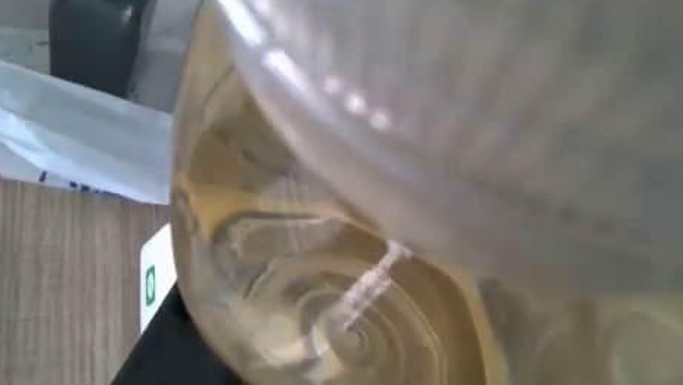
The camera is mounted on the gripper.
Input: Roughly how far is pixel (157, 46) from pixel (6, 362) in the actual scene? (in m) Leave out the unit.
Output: 0.178
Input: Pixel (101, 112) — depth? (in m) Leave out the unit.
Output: 0.198
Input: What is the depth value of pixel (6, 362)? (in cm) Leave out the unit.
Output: 20.4
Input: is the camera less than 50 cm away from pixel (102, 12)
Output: Yes
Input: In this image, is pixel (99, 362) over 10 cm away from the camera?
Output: Yes
